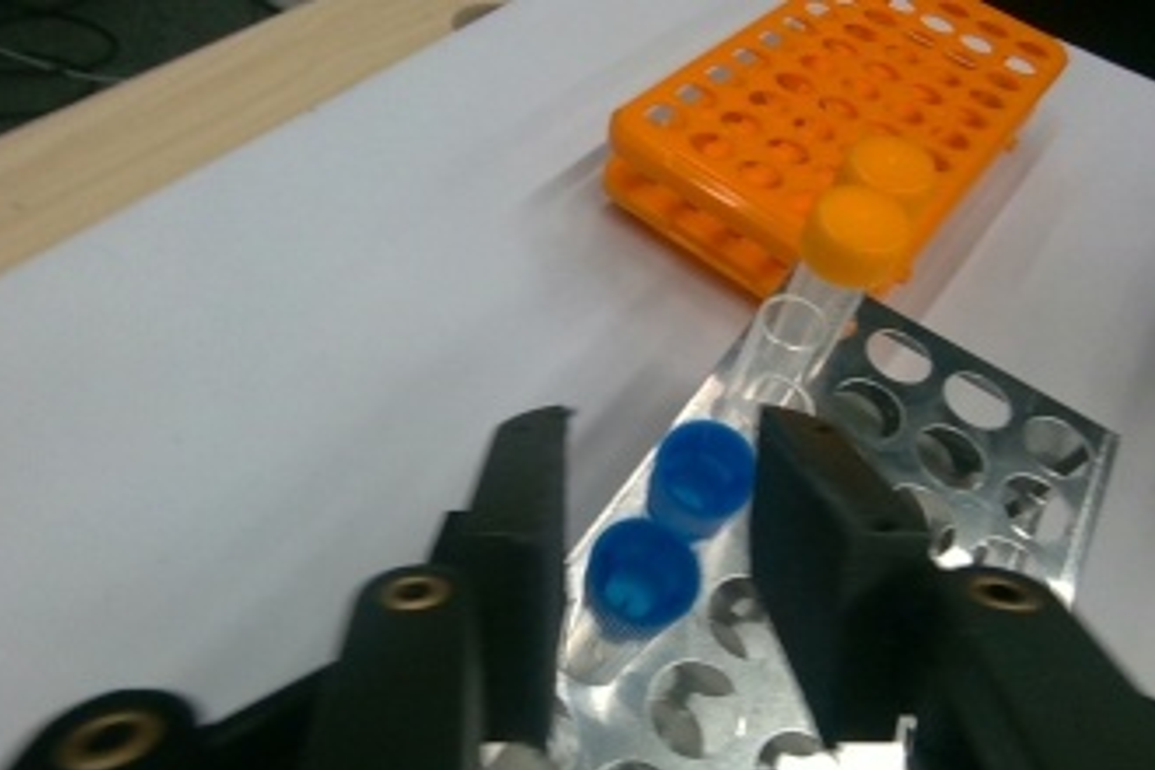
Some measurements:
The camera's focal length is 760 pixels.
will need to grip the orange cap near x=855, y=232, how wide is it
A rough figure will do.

The orange cap near x=855, y=232: about 0.02 meters.

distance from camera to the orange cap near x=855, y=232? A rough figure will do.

Maybe 0.15 meters.

